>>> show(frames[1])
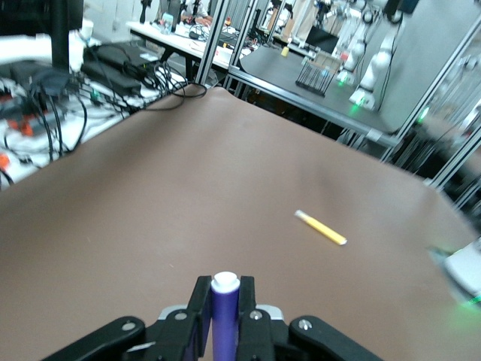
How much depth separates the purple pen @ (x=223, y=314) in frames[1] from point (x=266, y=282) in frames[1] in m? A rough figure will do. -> 0.32
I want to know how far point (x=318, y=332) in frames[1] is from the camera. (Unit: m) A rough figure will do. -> 0.10
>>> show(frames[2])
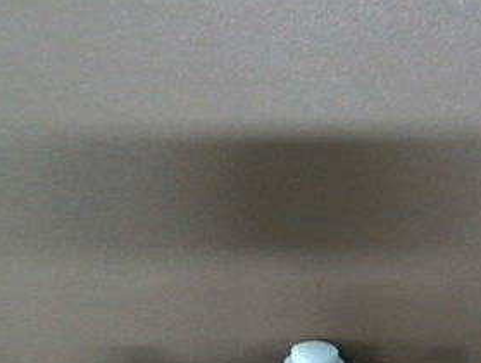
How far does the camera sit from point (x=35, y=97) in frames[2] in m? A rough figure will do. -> 0.17
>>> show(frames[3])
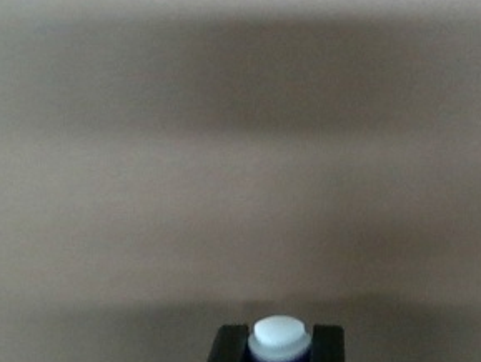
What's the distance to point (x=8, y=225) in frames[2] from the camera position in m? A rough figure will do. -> 0.18
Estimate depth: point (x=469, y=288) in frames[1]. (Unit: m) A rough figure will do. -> 0.64
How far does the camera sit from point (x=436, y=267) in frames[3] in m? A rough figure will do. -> 0.16
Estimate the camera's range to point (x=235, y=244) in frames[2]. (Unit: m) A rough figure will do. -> 0.17
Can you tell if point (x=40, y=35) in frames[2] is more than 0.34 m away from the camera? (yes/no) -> no
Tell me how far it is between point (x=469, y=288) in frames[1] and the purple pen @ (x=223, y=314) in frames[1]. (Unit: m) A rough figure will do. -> 0.73
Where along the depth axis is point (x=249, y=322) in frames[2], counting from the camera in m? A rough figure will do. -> 0.17
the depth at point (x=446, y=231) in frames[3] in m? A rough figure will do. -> 0.16
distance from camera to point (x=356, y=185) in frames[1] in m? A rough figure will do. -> 0.91
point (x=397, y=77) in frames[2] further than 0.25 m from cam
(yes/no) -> no
